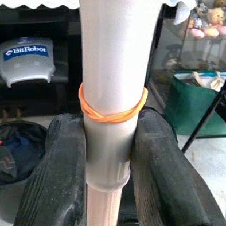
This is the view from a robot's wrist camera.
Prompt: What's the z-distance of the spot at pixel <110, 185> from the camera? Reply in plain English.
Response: About 4.1in from the camera.

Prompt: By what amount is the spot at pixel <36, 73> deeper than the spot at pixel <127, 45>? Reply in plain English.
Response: 23.6in behind.

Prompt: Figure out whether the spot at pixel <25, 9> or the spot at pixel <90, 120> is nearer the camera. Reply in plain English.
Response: Going with the spot at pixel <90, 120>.

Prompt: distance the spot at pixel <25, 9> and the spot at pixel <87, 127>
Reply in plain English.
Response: approx 25.9in

